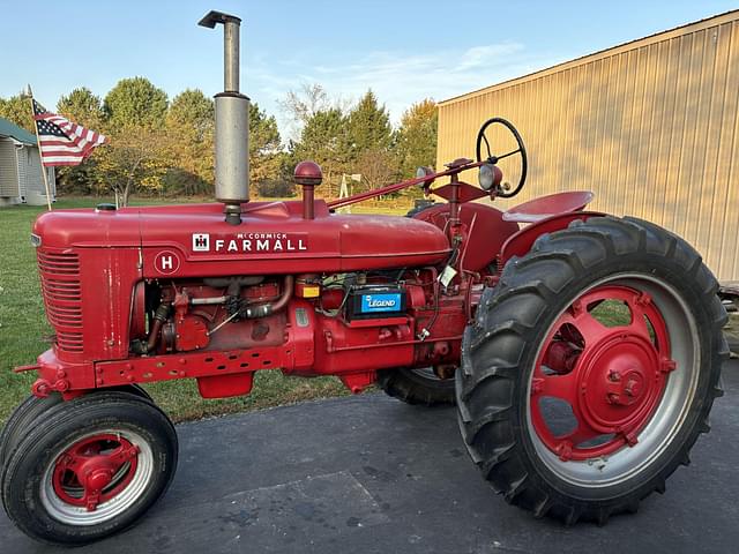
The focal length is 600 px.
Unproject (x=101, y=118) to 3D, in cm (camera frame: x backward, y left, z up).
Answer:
(-4419, 1989, 1176)

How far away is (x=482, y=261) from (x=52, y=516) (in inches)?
99.3

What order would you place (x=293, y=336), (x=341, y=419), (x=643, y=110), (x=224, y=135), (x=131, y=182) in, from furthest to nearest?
(x=131, y=182), (x=643, y=110), (x=341, y=419), (x=293, y=336), (x=224, y=135)

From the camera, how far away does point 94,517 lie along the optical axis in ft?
7.84

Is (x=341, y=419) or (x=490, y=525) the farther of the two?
(x=341, y=419)

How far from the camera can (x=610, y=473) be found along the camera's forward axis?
264 cm

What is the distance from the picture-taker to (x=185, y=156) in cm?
3712

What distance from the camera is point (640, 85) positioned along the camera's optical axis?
8.94m

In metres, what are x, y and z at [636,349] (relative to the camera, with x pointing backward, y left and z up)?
(-2.65, -1.19, -0.32)

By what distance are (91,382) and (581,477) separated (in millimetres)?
2077

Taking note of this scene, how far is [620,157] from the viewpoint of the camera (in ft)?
31.0

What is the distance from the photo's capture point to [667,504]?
2709 mm

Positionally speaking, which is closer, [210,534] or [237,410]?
[210,534]

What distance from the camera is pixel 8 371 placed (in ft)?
14.6

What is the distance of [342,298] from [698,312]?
5.22ft

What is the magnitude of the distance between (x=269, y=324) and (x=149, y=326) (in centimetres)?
51

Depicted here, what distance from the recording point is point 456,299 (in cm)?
312

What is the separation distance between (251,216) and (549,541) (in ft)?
6.09

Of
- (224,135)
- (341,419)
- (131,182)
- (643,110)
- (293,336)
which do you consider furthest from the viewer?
(131,182)

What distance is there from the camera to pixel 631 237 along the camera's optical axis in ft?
8.03

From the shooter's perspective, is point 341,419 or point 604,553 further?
point 341,419

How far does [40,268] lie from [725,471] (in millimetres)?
3360

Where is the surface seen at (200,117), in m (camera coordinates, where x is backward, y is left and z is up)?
(-49.50, 14.04, 13.27)
